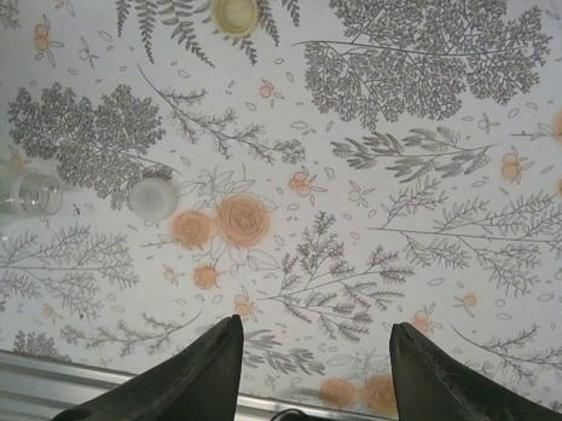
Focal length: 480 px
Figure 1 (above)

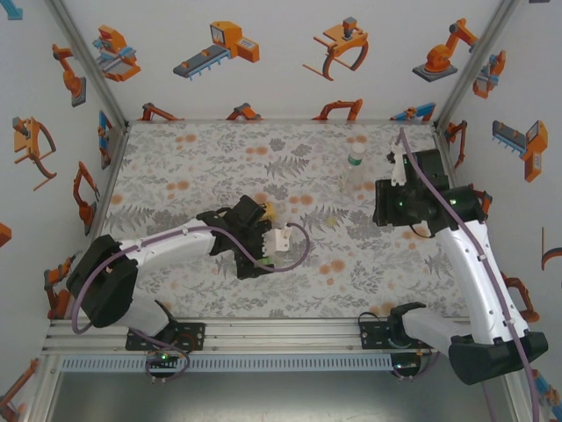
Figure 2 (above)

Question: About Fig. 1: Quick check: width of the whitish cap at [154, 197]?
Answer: about 3.3 centimeters

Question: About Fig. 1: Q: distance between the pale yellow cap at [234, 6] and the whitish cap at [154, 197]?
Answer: about 14.5 centimeters

